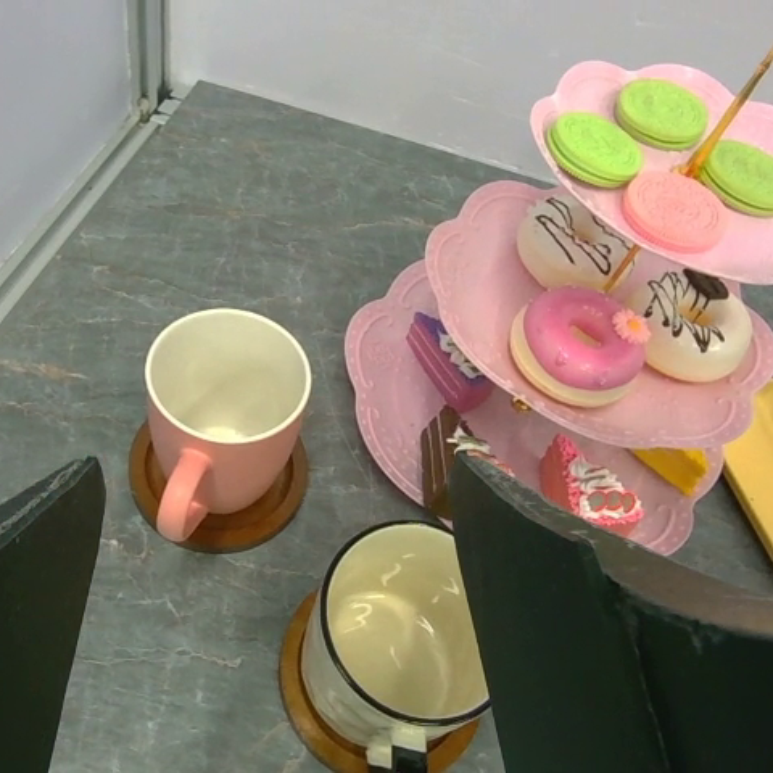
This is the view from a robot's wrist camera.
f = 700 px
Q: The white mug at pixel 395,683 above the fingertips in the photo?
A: no
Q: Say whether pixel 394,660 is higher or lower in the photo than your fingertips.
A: lower
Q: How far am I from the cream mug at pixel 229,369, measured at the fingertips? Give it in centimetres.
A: 25.2
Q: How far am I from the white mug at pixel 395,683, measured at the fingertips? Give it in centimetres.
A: 26.2
